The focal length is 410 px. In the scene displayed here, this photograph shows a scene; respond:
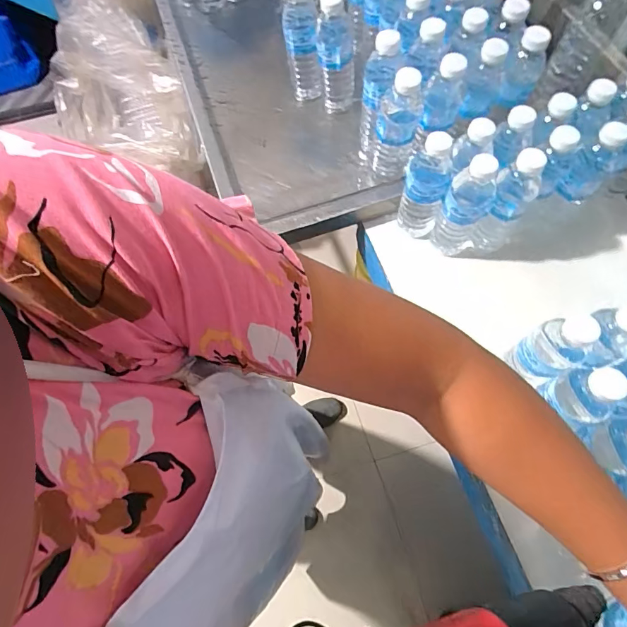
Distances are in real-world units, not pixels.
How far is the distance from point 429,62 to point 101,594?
731mm

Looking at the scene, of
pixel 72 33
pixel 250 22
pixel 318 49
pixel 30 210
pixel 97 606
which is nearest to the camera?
pixel 30 210

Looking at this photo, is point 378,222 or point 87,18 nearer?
point 378,222

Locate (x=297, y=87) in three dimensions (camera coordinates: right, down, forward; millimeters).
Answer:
(-30, -405, 751)

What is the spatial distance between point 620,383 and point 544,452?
0.657ft

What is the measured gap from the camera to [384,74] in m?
0.642

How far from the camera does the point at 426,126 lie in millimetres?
599

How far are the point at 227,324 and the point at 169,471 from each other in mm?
86

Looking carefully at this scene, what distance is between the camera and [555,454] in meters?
0.262

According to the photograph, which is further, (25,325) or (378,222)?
(378,222)

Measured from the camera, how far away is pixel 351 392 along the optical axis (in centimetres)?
28.2

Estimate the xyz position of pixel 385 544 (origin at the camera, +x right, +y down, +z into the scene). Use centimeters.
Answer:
(21.8, 70.1, 121.9)

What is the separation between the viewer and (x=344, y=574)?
3.878 ft

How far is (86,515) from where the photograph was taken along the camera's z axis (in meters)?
0.178

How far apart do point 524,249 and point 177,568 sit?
2.115 feet

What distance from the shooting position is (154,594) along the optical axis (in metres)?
0.207

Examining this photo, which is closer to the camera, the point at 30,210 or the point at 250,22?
the point at 30,210

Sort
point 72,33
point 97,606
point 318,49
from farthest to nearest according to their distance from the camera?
point 72,33
point 318,49
point 97,606

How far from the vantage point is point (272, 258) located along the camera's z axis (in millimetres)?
214

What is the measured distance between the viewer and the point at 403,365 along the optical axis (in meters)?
0.254

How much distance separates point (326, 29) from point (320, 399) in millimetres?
1007

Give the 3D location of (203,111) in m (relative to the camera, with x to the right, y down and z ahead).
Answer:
(-0.201, -0.365, 0.753)

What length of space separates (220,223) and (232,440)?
0.125 meters
